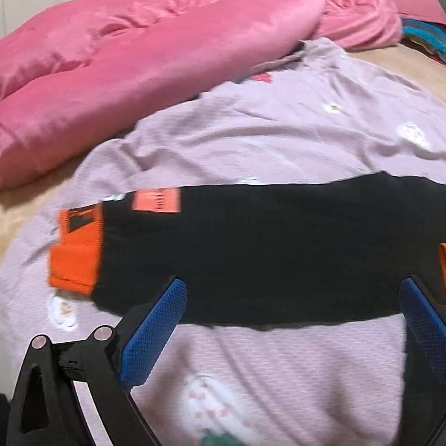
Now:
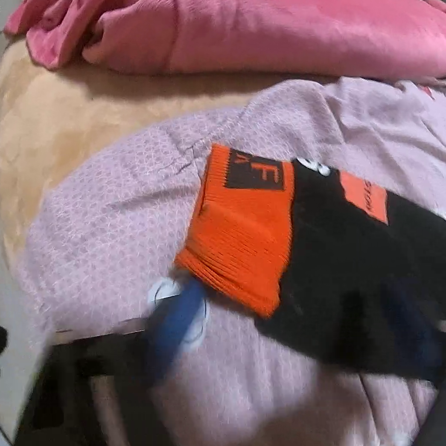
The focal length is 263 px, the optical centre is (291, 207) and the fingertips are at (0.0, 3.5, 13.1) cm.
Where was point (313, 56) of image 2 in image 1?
[118, 116]
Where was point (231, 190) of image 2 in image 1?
[70, 234]
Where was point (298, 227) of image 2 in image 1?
[109, 240]
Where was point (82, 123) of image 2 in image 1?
[4, 228]
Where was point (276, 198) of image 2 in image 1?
[92, 227]
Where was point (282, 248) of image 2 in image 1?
[96, 255]
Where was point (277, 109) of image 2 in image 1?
[91, 171]
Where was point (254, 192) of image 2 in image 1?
[81, 229]
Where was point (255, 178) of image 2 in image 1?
[81, 221]
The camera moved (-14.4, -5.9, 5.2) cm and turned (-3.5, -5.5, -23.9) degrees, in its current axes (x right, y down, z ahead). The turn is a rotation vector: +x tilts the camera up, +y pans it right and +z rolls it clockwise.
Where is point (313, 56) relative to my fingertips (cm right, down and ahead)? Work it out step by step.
Match in image 1: (118, 116)
Lens distortion: too large to triangulate
Estimated depth ≈ 19.9 cm
Right of the camera ≈ 2.0 cm
Down from the camera ≈ -13.0 cm
Offset = (right, down, depth) − fingertips = (2.0, -13.0, 19.9) − (0.0, 3.5, 13.1) = (2.0, -16.5, 6.8) cm
Would the fingertips close on that exact spot? no
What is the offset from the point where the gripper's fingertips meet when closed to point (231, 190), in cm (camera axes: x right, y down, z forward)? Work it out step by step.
Match in image 1: (70, 234)
Lens distortion: too large to triangulate
Estimated depth ≈ 14.0 cm
Right of the camera = (x − centre x) × depth ÷ focal length = (231 − 291) × 14.0 ÷ 263 = -3.2 cm
Down from the camera = (y − centre y) × depth ÷ focal length = (190 − 207) × 14.0 ÷ 263 = -0.9 cm
Offset = (right, down, depth) − fingertips = (-3.2, -0.9, 14.0) − (0.0, 3.5, 13.1) = (-3.2, -4.4, 0.9) cm
Would the fingertips close on that exact spot? no
